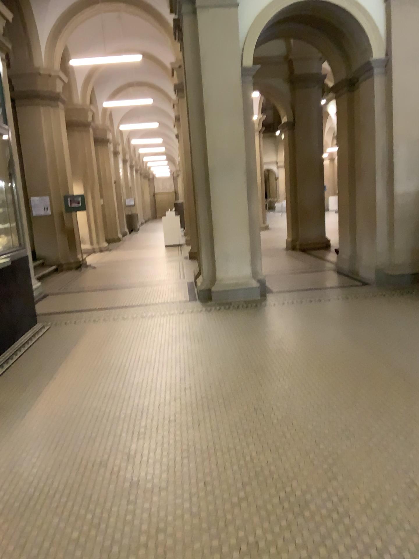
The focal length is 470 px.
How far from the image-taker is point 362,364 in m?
3.90

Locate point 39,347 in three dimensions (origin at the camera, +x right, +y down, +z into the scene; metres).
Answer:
(-1.80, 0.73, 4.91)

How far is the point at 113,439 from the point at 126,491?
0.58m

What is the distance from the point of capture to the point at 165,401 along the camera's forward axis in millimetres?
3436

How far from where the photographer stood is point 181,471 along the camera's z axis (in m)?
2.53

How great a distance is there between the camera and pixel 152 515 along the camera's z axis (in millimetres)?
2201

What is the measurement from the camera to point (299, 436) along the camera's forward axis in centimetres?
280

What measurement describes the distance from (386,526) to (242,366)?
208cm

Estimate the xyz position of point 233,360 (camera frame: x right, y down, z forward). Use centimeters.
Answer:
(21, 74, 421)

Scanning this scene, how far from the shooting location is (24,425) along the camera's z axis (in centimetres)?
322

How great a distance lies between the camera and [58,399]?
3604mm

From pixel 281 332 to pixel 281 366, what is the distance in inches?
39.4

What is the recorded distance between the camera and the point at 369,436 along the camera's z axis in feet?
9.00

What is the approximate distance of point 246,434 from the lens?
2.88m

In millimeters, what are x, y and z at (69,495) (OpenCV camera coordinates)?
(-723, 1120, 2396)

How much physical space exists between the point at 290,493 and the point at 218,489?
36cm
